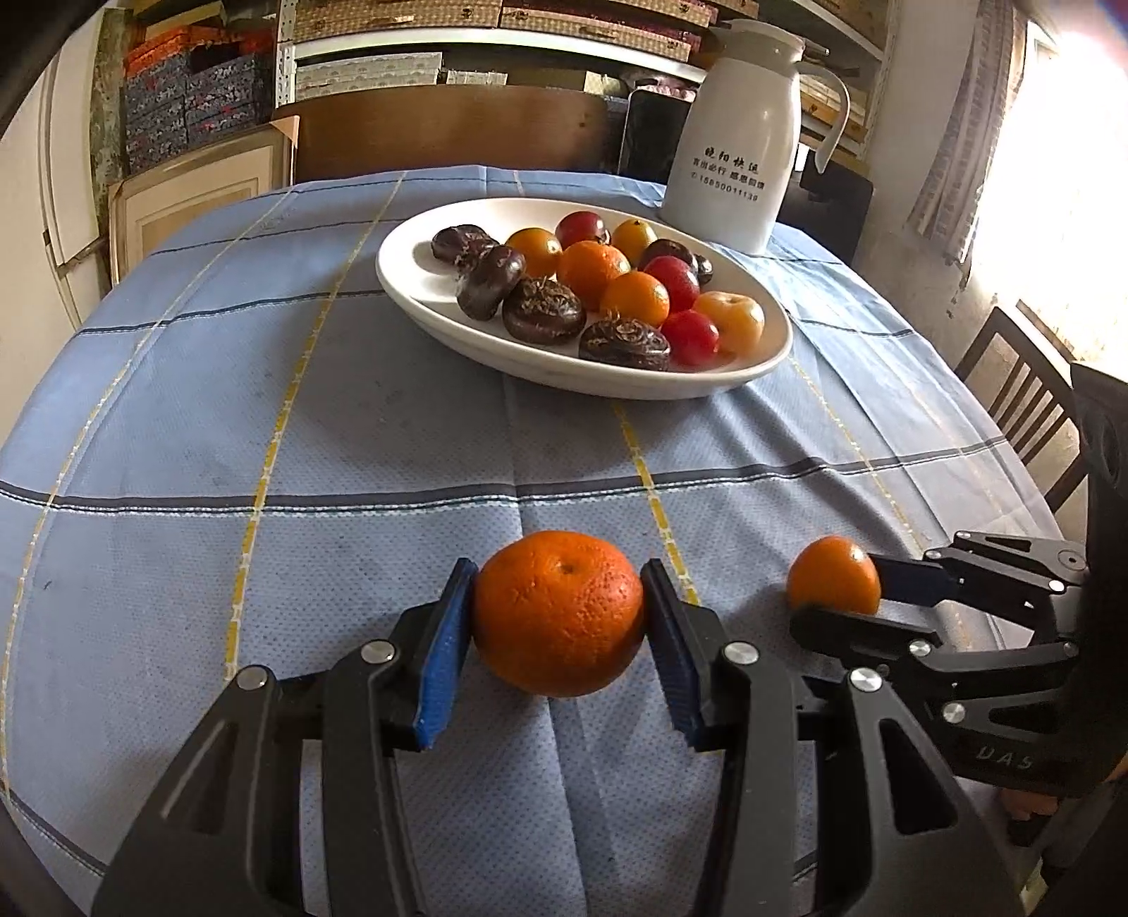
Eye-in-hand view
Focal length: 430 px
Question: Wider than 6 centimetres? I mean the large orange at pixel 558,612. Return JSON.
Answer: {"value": false}

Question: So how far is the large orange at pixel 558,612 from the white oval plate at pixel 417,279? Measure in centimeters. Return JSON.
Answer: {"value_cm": 21.8}

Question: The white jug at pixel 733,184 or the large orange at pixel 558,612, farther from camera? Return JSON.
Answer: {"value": "white jug"}

